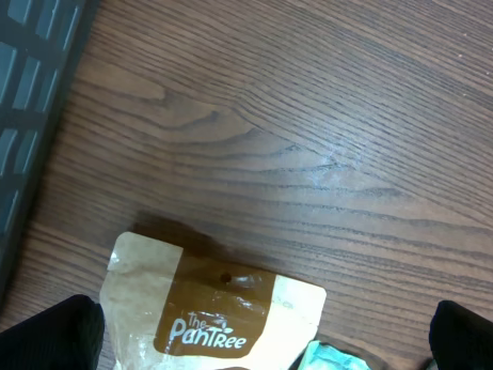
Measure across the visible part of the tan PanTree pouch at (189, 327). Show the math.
Real span ≈ 14.1 cm
Endpoints: (101, 302), (296, 358)
Span in pixels = √((296 − 101)² + (358 − 302)²) = 203 px
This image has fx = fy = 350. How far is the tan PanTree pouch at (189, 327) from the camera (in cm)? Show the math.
Depth = focal length × real span ÷ span in pixels = 350 × 14.1 ÷ 203 = 24.3 cm
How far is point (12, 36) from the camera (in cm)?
14.6
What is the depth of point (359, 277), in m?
0.265
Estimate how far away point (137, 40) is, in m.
0.238
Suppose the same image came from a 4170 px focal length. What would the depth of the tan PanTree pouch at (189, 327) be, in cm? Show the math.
Depth = focal length × real span ÷ span in pixels = 4170 × 14.1 ÷ 203 = 289.6 cm
